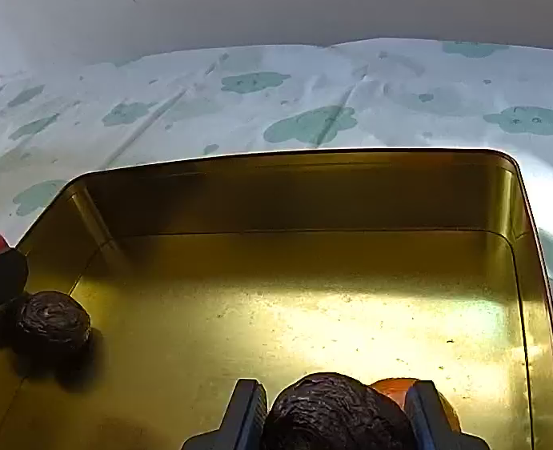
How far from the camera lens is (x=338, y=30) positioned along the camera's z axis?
58.8 centimetres

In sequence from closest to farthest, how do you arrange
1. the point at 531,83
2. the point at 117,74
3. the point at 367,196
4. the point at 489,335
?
1. the point at 489,335
2. the point at 367,196
3. the point at 531,83
4. the point at 117,74

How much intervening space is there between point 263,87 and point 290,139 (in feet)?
0.335

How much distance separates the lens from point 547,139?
278 millimetres

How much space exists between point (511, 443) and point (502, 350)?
4.1 cm

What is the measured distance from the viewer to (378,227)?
242mm

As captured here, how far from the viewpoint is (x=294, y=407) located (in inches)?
4.08

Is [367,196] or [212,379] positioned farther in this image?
[367,196]

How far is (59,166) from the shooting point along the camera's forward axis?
40.7 centimetres

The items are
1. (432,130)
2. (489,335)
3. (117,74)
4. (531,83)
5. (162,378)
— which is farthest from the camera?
(117,74)

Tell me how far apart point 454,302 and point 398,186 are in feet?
0.194

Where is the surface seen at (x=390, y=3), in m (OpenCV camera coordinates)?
(0.127, -0.266, 0.534)

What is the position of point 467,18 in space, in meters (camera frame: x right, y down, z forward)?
(0.211, -0.242, 0.500)

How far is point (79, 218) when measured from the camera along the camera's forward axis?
271mm

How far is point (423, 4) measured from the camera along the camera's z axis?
0.516m

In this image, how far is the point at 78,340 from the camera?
0.222 metres

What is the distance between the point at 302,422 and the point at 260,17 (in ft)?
2.029

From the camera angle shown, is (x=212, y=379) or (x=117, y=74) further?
(x=117, y=74)

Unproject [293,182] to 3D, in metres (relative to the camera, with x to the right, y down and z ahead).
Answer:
(0.008, -0.021, 0.238)

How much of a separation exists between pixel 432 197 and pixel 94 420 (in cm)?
18.4

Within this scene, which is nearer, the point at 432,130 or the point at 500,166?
the point at 500,166

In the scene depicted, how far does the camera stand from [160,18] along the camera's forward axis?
2.286 ft

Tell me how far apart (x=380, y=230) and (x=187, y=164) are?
10.3cm
